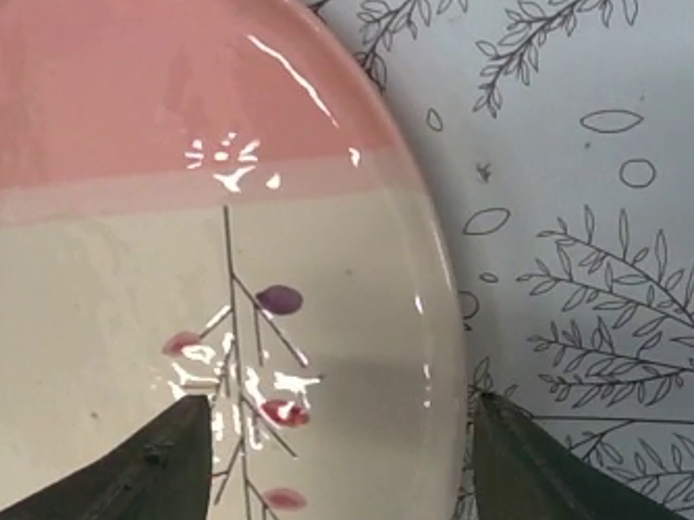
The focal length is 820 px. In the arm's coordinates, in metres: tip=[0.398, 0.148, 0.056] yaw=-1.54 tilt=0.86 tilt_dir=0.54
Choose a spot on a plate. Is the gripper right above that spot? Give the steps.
Plate: pixel (148, 196)
Going straight down, the gripper lands at: (414, 381)
Offset right in the image ≈ -0.072 m
Offset up in the image ≈ 0.039 m
Image right, in the arm's axes = (cos(yaw), sin(yaw)) = (cos(-1.54), sin(-1.54)) = (0.031, -1.000)
Image up, in the arm's axes = (-sin(yaw), cos(yaw)) = (1.000, 0.031)
Move = offset right × image right + offset up × image up = -0.072 × (0.031, -1.000) + 0.039 × (1.000, 0.031) = (0.037, 0.073) m
Target = tip + move = (0.398, 0.148) + (0.037, 0.073) = (0.435, 0.221) m
Distance to move = √(0.037² + 0.073²) = 0.082 m
Lined up (within 0.02 m)? 0.082 ≥ 0.02, so no
